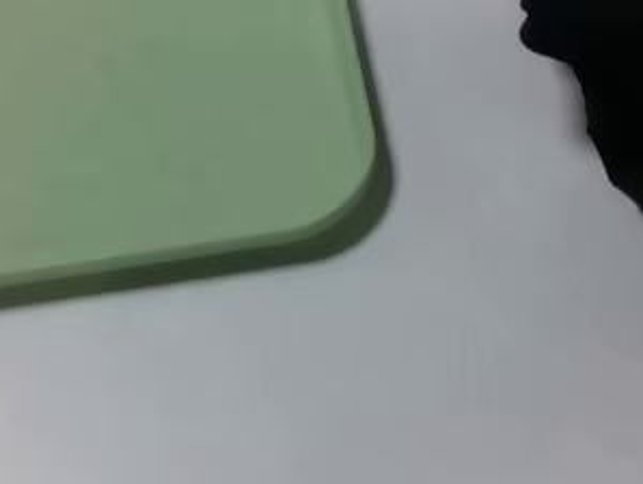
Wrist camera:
- the spot at pixel (x=203, y=390) depth estimate (centimeters): 38.8
- viewer distance to the spot at pixel (x=229, y=316) (centimeters): 40.0
- the spot at pixel (x=175, y=297) to the spot at pixel (x=400, y=61) dist (centimeters): 11.4
- the spot at pixel (x=400, y=61) distance from viewpoint (centimeters): 44.6
- point-to-point distance the spot at pixel (x=242, y=223)–the spot at pixel (x=229, y=316) (centimeters): 3.0
- the spot at pixel (x=175, y=297) distance to camera (centimeters): 40.4
- the spot at pixel (x=242, y=223) camera range (centimeters): 41.0
- the spot at pixel (x=124, y=275) distance from lens (centimeters): 40.8
